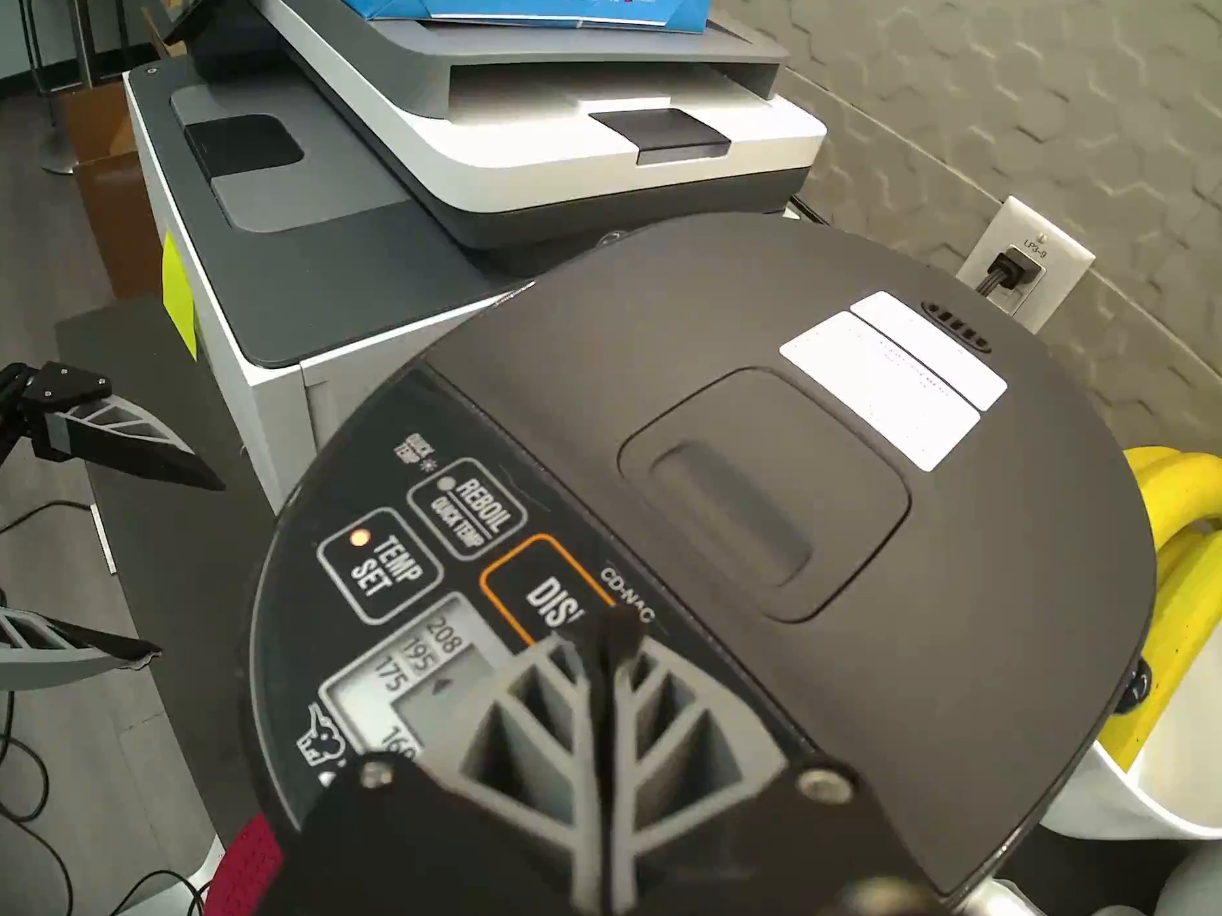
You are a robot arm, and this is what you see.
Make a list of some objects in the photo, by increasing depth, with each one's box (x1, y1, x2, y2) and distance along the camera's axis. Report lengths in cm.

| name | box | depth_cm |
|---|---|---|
| black power plug | [977, 246, 1042, 298] | 39.7 |
| yellow sticky note | [162, 233, 198, 359] | 43.4 |
| brown cardboard box | [60, 81, 162, 300] | 144.1 |

